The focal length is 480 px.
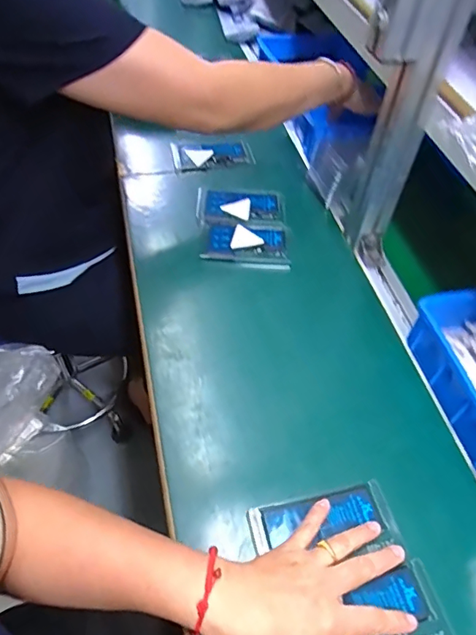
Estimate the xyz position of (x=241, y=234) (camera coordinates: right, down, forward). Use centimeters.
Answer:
(0.5, -11.2, 65.1)

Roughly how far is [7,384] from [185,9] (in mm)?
903

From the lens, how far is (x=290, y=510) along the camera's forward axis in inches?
17.22

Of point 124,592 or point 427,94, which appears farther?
point 427,94

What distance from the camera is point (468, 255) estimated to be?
2.802 ft

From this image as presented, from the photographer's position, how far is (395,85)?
502 millimetres

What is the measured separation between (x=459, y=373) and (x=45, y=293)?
1.951 ft

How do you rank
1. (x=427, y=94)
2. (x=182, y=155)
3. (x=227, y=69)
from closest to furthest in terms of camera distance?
1. (x=427, y=94)
2. (x=227, y=69)
3. (x=182, y=155)

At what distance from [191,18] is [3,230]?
76.7 cm

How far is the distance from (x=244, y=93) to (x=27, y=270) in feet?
1.327

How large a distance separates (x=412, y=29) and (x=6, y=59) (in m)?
0.421

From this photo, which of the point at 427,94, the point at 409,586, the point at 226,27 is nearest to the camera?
the point at 409,586

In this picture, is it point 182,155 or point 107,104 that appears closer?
point 107,104

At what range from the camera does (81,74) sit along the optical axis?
1.711 ft

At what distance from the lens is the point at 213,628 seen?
1.106 feet

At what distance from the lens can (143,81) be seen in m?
0.541

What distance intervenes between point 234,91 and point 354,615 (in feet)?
1.782

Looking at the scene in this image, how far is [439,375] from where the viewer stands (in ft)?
1.668

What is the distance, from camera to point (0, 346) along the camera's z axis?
0.817m

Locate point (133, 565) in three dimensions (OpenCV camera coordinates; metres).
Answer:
(-0.078, 0.185, 0.360)

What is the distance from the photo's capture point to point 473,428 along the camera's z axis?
0.465 meters

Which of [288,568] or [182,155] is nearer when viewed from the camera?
[288,568]

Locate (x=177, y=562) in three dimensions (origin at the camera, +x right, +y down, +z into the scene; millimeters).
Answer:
(-46, 185, 366)
